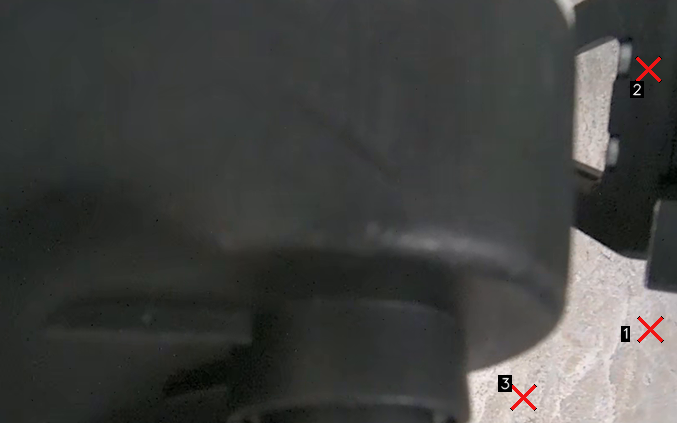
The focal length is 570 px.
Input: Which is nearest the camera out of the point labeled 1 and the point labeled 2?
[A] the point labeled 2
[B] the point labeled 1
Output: [A]
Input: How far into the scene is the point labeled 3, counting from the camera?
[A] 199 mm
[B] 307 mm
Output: [B]
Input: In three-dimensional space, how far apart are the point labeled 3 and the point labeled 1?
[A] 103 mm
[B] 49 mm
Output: [A]
